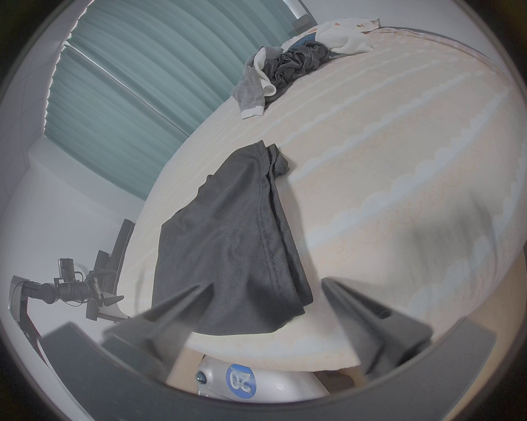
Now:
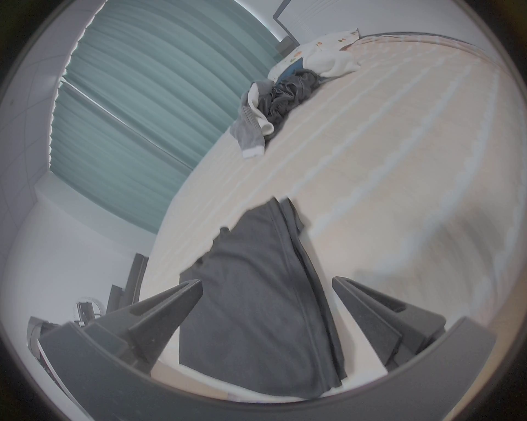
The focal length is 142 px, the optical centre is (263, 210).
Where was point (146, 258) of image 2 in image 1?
[134, 224]
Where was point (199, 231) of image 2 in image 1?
[187, 187]
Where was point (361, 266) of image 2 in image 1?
[349, 206]
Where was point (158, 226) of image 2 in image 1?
[149, 191]
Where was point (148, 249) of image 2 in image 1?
[137, 214]
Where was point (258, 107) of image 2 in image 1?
[263, 69]
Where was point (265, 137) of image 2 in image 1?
[266, 98]
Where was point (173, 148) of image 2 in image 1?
[171, 112]
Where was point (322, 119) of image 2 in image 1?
[325, 85]
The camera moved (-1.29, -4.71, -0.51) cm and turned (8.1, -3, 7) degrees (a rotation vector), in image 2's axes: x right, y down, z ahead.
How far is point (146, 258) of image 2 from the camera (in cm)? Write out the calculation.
In image 1: (134, 224)
Lens distortion: too large to triangulate
Depth by eye ≈ 194.9 cm
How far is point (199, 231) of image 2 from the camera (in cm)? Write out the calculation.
In image 1: (187, 187)
Lens distortion: too large to triangulate
Depth by eye ≈ 40.2 cm
